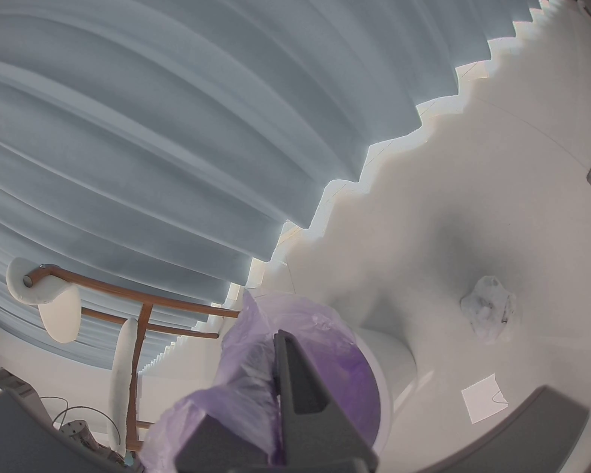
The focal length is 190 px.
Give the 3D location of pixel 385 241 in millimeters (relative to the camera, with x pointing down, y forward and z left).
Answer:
(11, 440, -212)

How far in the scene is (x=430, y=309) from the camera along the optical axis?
0.320 m

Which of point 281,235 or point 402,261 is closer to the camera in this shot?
point 402,261

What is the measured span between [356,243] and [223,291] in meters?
0.620

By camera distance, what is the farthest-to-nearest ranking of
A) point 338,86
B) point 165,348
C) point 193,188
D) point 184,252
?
point 165,348, point 184,252, point 193,188, point 338,86

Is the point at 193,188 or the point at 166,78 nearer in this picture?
the point at 166,78

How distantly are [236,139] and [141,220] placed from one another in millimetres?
380

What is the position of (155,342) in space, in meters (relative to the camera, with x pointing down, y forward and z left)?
(0.834, 1.166, 1.079)

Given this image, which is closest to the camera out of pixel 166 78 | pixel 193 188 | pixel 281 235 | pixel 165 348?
pixel 166 78

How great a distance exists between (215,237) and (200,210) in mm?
91

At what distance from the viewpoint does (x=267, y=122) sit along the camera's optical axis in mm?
425

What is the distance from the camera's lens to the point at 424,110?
44.4 centimetres

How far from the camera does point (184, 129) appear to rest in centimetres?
34.0

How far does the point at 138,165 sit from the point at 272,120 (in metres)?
0.354

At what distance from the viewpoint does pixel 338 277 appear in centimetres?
49.8

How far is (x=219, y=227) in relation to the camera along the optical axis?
1.786ft

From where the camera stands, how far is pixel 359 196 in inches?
21.26

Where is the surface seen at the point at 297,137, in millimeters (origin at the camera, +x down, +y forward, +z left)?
(-245, 454, -8)

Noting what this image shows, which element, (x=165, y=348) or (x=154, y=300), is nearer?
(x=154, y=300)

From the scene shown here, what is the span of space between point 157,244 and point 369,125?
71.6 centimetres

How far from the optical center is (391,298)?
1.260 feet

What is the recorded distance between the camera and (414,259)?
1.242 ft

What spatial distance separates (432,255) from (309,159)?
1.270ft
